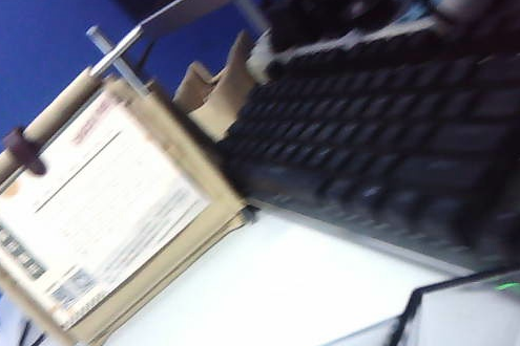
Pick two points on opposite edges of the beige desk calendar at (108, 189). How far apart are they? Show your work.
Physical span: about 20.3 cm
Opposite edges: (9, 296), (179, 113)
Span in pixels = sqrt((179 - 9)^2 + (296 - 113)^2) = 250 px
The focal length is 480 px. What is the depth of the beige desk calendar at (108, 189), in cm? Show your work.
Depth = focal length * physical span / span in pixels = 480 * 20.3 / 250 = 39.0 cm
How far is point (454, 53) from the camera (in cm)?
26.4
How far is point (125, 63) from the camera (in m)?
0.35
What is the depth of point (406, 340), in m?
0.21
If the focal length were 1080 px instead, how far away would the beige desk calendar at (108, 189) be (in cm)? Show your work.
Depth = focal length * physical span / span in pixels = 1080 * 20.3 / 250 = 87.7 cm
